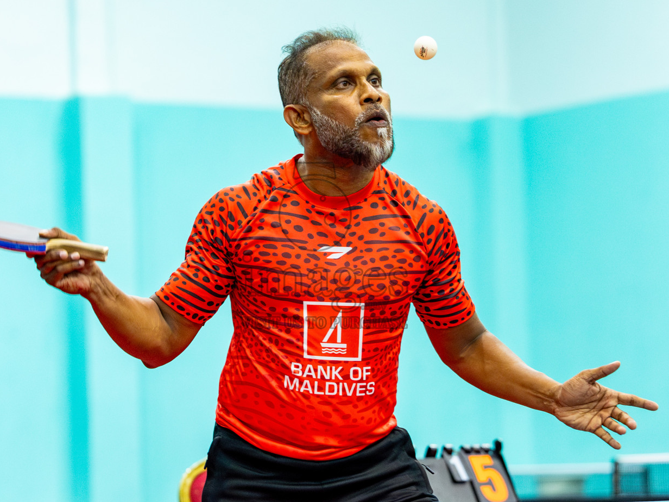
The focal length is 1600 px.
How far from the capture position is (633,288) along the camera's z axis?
13.6 m

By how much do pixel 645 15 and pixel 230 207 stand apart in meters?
9.47

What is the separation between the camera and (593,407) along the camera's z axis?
4.91m

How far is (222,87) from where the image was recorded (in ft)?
44.3

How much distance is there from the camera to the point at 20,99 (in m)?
12.4

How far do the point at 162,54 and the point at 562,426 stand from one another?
16.1 ft

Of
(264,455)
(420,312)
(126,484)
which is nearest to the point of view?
(264,455)

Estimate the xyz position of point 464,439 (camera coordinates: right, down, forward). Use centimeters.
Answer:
(117, 170, 1451)

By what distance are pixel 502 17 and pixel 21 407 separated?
6.18 metres

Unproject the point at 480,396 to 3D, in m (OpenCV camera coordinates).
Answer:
(1.33, 1.33, 14.65)

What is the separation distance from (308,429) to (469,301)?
0.98m

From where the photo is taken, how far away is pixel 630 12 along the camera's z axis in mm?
13721

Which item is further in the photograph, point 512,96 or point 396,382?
point 512,96

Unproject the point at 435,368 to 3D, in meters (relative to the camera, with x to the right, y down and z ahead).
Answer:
(0.90, 1.06, 14.42)

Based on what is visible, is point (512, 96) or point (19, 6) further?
point (512, 96)

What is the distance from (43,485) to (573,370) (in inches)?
194

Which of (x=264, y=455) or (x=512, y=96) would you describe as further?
(x=512, y=96)

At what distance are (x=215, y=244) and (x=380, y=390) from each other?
642mm

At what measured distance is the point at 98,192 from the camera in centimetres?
1229

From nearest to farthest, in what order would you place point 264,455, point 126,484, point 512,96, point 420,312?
point 264,455 → point 420,312 → point 126,484 → point 512,96

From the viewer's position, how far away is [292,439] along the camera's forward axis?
4.38m

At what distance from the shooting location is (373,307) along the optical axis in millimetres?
4576

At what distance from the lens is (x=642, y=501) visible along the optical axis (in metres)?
5.50
